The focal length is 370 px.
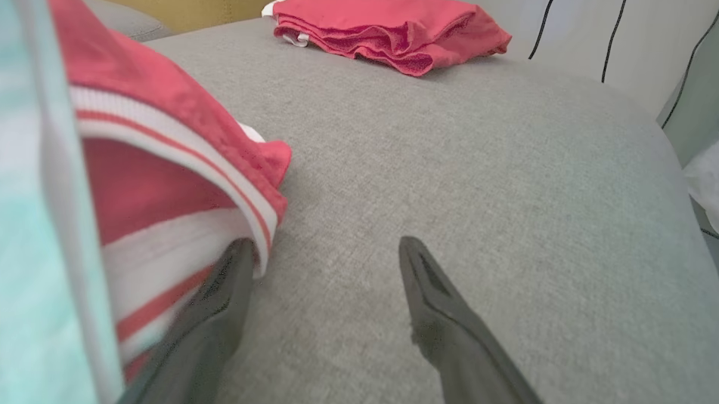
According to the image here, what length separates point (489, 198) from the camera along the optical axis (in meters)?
0.178

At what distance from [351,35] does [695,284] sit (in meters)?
0.265

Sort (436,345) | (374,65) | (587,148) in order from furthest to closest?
1. (374,65)
2. (587,148)
3. (436,345)

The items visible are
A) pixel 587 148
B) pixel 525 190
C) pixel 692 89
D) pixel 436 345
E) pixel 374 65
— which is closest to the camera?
pixel 436 345

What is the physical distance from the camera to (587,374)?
119 millimetres

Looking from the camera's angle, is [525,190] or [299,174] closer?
[299,174]

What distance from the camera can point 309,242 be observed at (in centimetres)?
13.0

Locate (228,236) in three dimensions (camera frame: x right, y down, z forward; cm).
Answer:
(-3.5, 0.9, 9.5)

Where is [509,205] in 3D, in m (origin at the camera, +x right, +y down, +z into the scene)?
(0.069, 0.002, 0.178)

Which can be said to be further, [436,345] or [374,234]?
[374,234]

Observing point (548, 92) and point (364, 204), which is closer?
point (364, 204)

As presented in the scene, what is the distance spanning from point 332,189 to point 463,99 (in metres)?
0.157

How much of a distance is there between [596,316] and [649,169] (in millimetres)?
169

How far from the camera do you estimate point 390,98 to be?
247 millimetres

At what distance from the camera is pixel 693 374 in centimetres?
13.3

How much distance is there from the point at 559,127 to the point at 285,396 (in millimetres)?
260

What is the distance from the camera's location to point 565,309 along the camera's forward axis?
137 mm

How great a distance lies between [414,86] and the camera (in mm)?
274

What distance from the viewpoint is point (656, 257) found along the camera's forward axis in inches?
7.13

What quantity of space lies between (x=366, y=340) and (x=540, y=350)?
0.058 metres

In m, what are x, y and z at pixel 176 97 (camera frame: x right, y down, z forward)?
(-0.048, -0.028, 0.094)

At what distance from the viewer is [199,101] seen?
102mm

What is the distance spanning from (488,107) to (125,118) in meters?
0.242
